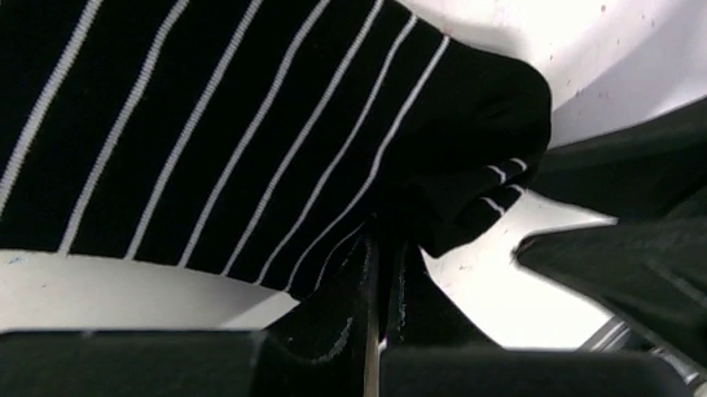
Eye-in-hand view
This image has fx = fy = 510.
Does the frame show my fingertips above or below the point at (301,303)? above
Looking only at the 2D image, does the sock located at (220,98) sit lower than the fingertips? no
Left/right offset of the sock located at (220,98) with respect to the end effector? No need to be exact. left 3 centimetres
